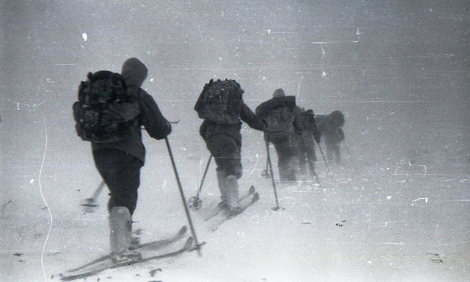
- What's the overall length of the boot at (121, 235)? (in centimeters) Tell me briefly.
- Estimated 47 cm.
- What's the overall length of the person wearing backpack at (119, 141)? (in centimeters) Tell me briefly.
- Estimated 169 cm.
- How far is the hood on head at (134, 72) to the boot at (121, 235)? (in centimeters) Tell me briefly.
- Best guess: 143 cm.
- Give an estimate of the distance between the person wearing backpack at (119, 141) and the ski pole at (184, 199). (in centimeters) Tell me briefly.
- About 77 cm, straight-line.
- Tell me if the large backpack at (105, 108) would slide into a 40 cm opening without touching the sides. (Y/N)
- N.
